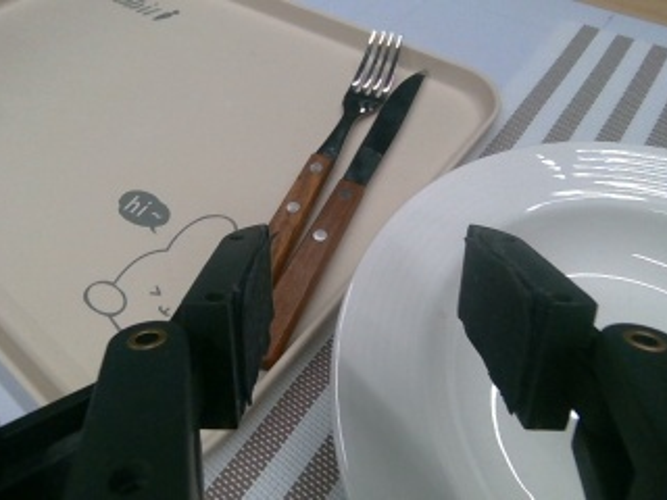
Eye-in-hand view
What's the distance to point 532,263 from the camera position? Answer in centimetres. 8.5cm
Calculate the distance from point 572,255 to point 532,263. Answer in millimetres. 118mm
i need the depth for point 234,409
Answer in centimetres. 7.3cm
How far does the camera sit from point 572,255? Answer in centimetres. 18.6cm
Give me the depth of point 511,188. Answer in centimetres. 18.5cm
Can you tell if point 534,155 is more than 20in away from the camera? no
